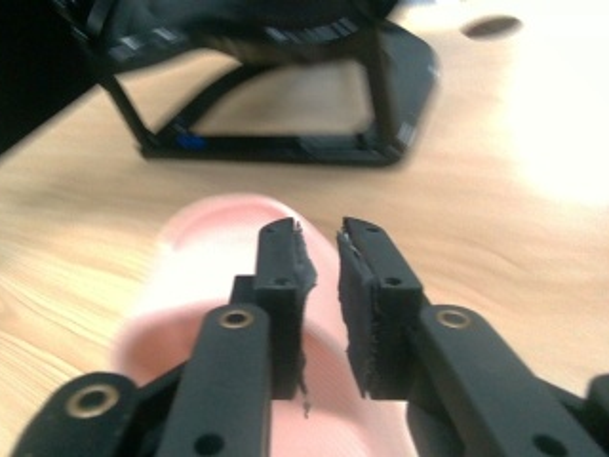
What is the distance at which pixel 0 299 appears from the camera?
0.307 m

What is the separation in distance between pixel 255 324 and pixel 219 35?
10.07 inches

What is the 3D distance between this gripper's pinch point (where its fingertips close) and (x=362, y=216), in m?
0.160

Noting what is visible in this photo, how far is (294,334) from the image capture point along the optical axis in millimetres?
76

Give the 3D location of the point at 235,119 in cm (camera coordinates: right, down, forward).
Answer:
(-7.1, -11.1, 41.5)

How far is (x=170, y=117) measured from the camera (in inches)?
16.86

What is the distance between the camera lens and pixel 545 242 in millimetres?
219

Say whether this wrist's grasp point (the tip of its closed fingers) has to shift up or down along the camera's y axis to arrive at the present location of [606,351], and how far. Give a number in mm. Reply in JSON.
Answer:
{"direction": "down", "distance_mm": 44}

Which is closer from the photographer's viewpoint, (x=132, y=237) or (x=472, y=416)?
(x=472, y=416)

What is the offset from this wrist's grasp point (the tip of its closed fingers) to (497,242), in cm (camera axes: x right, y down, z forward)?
(10.0, 0.1, 11.3)

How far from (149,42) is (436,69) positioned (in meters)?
0.233

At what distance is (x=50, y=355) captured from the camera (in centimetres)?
25.2

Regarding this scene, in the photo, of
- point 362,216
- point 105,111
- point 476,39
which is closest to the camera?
point 362,216

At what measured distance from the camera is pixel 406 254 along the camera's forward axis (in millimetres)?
236

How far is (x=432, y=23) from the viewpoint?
17.35 inches

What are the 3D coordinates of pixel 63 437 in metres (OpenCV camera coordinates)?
(-0.028, 0.025, 0.047)

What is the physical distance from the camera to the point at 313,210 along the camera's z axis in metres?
0.285

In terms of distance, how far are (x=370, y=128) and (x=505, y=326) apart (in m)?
0.174

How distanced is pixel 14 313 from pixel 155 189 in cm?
14.4

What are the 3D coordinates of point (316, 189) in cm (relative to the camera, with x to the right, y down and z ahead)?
(0.8, -2.8, 29.9)

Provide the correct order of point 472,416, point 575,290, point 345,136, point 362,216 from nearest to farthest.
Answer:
1. point 472,416
2. point 575,290
3. point 362,216
4. point 345,136

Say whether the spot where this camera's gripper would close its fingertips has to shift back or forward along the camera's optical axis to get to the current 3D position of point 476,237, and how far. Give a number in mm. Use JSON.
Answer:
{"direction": "forward", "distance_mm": 119}

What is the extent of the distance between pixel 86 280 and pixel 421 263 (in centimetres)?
23.4

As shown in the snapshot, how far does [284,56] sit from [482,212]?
5.89 inches

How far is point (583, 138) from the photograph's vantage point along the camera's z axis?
265mm

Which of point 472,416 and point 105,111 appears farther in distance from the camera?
point 105,111

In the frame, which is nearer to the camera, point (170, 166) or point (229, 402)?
point (229, 402)
